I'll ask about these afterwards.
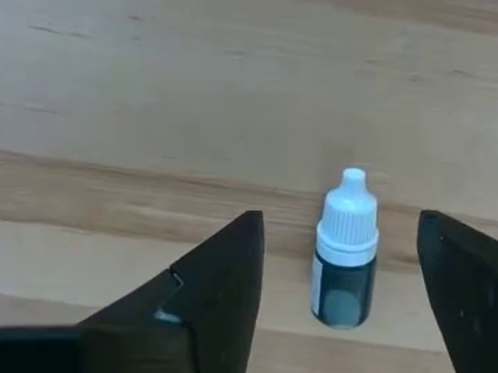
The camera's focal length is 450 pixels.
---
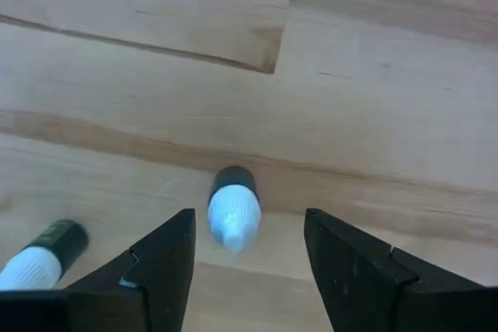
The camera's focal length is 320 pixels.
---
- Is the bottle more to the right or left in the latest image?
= left
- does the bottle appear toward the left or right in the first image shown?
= right
